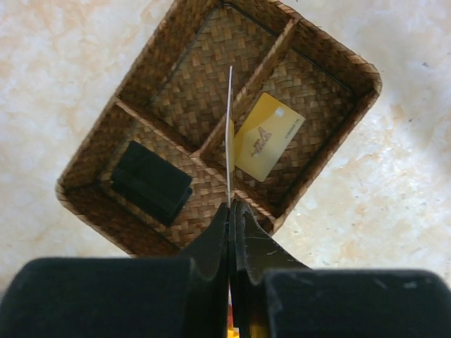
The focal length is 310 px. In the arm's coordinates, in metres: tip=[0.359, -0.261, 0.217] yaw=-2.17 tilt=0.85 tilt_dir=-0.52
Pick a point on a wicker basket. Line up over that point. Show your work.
Wicker basket: at (325, 49)
Going straight down, the gripper lands at: (250, 183)
Error right in the picture ≈ 0.071 m
Error up in the picture ≈ 0.127 m
Picture right, in the arm's axes = (cos(yaw), sin(yaw)) = (cos(-2.17), sin(-2.17)) = (-0.564, -0.826)
Picture up, in the arm's axes = (-sin(yaw), cos(yaw)) = (0.826, -0.564)
Move = error right × picture right + error up × picture up = 0.071 × (-0.564, -0.826) + 0.127 × (0.826, -0.564) = (0.065, -0.130) m
Goal = tip + move = (0.359, -0.261) + (0.065, -0.130) = (0.424, -0.391) m
Distance to move = √(0.065² + (-0.130)²) = 0.145 m
Lined up to begin with (within 0.02 m)? 0.145 ≥ 0.02, so no
